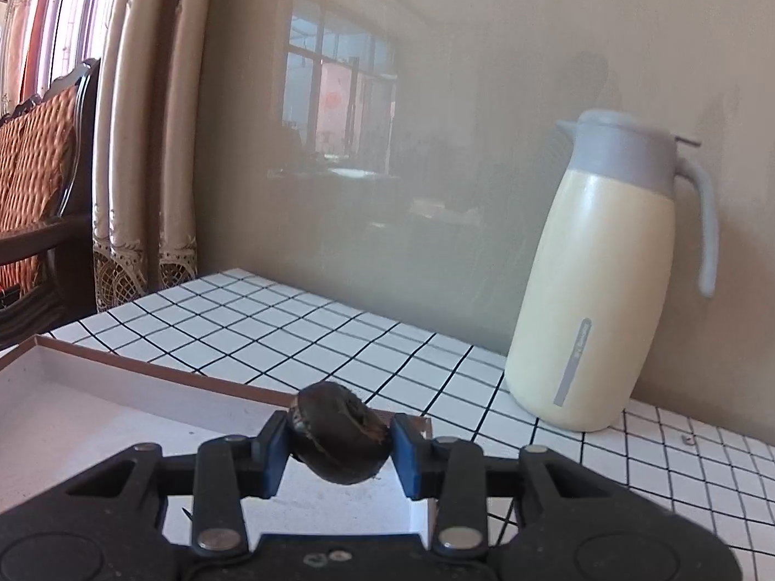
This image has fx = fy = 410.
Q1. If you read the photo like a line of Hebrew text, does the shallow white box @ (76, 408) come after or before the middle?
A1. after

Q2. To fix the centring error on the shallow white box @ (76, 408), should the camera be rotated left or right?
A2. left

